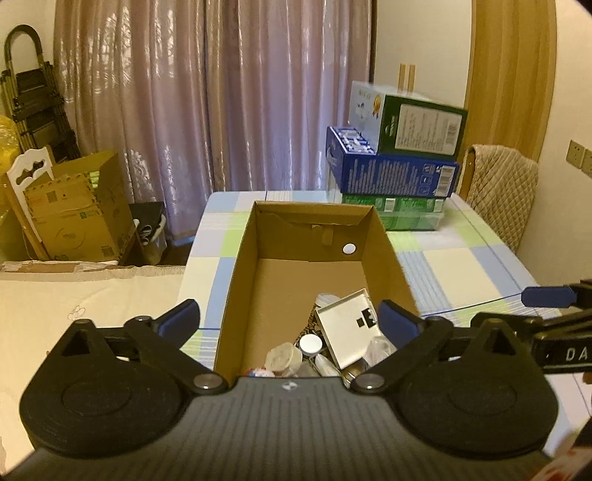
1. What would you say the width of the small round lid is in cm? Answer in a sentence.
I'd estimate 3.2 centimeters.
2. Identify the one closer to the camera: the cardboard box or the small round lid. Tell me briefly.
The small round lid.
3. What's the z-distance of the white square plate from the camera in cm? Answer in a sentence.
I'd estimate 35.2 centimeters.
